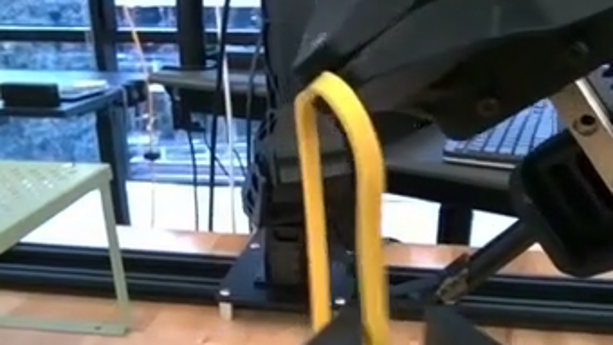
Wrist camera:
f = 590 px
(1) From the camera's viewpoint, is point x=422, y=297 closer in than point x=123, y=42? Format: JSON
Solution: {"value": true}
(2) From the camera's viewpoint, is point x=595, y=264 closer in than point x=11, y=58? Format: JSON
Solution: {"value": true}
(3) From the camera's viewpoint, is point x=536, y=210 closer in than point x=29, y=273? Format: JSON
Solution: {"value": true}
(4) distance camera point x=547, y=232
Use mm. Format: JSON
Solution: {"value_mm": 172}
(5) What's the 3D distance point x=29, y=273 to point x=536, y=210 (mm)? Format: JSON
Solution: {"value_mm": 559}
